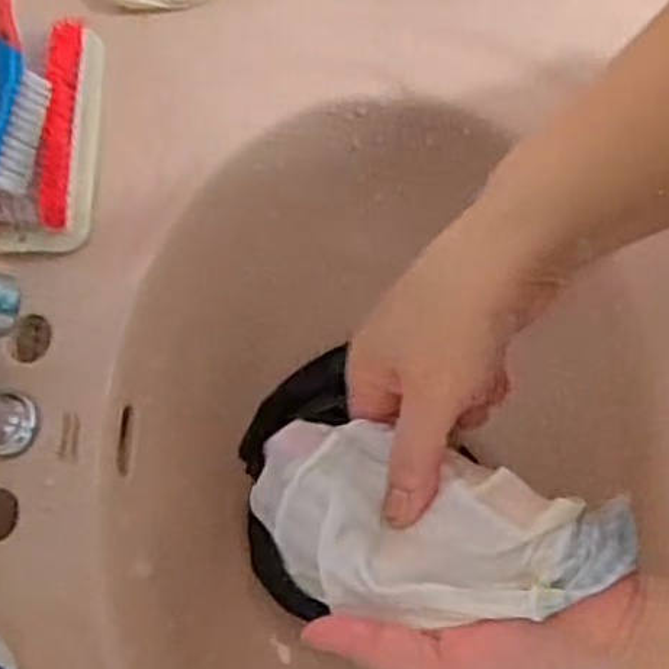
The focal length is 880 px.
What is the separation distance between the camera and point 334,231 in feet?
1.811

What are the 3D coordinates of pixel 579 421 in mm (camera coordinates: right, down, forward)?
(133, 47, 466)

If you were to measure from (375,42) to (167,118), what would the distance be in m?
0.124

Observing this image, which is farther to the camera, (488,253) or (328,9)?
(328,9)

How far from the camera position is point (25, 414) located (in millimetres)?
474

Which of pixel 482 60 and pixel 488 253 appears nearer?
pixel 488 253

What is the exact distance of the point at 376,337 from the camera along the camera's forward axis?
1.195 feet

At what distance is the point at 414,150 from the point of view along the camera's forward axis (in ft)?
1.725

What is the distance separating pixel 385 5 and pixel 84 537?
1.109ft

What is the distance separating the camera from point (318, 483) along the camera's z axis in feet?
1.145

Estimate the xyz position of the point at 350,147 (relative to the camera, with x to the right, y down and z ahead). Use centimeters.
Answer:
(1.0, -10.6, 52.2)

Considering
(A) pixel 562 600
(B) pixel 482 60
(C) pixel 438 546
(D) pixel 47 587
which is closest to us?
(A) pixel 562 600

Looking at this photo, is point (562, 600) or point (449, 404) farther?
point (449, 404)

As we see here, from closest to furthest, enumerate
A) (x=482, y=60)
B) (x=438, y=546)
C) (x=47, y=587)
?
(x=438, y=546), (x=47, y=587), (x=482, y=60)

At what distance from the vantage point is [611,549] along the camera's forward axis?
318 mm

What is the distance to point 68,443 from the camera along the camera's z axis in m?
0.466

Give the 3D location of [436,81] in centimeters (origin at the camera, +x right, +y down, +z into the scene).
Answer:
(5.7, -13.8, 50.1)

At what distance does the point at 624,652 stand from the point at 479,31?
0.355 meters

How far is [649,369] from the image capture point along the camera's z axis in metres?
0.455

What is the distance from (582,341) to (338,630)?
21.9 cm

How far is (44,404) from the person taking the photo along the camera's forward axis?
478 mm

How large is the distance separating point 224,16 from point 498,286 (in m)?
0.281

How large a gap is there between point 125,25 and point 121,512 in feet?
0.906
